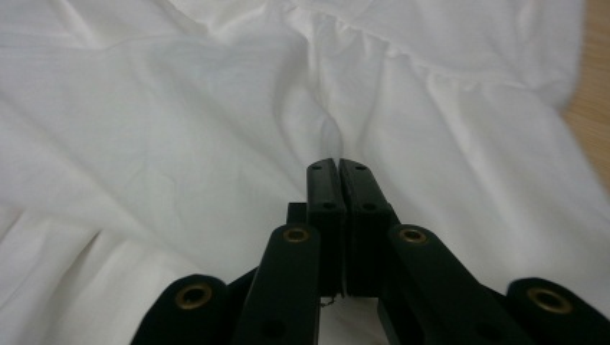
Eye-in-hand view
Prompt: Depth to the spot at (560, 233), please. Give it in centimeters.
Response: 15.8

Prompt: Depth to the spot at (419, 163), please. Give it in centimeters.
Response: 18.4

Prompt: Depth to the spot at (107, 296), please. Give it in centimeters.
Response: 15.1

Prompt: Depth to the spot at (545, 52), please. Give it in centimeters.
Response: 24.4

Prompt: Depth to the spot at (528, 66), please. Give it in centimeters.
Response: 23.4

Prompt: Depth to the spot at (186, 237), please. Give it in centimeters.
Response: 16.5

Prompt: Next, the distance between the spot at (528, 66) and the spot at (560, 233). Give it in centimeters.
Response: 14.0

